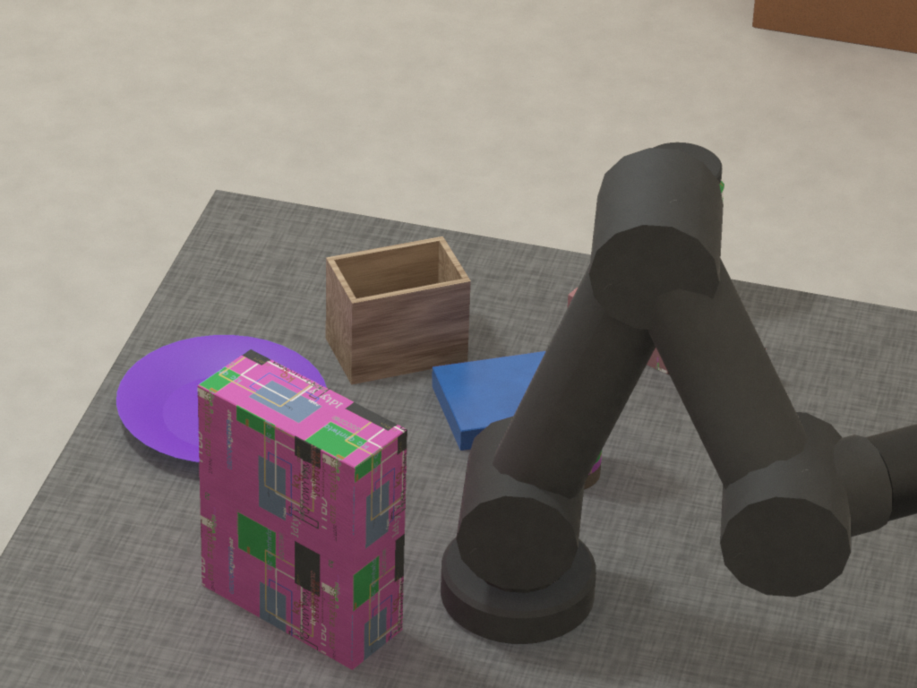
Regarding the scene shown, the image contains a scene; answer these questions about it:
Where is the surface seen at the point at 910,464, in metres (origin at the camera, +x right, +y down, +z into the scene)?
(0.339, 0.090, 2.510)

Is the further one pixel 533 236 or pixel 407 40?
pixel 407 40

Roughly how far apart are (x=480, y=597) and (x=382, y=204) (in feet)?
6.44

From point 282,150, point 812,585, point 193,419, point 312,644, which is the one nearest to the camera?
point 812,585

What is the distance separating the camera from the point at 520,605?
2.67m

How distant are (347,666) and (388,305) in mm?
393

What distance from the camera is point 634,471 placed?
2871mm

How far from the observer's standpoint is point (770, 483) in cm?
245.3

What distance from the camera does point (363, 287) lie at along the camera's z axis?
298.7 centimetres

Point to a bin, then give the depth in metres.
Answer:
(397,309), 2.927 metres

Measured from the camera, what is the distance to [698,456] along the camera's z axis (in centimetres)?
289.0

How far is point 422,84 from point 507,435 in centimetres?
226.7

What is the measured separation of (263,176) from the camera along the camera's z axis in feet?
15.24

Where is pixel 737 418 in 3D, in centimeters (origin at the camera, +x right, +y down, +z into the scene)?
(20.6, 5.5, 247.3)

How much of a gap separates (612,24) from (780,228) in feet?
1.88

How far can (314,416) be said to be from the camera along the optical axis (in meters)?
2.58

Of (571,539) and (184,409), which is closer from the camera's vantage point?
(571,539)

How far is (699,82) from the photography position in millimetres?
4876
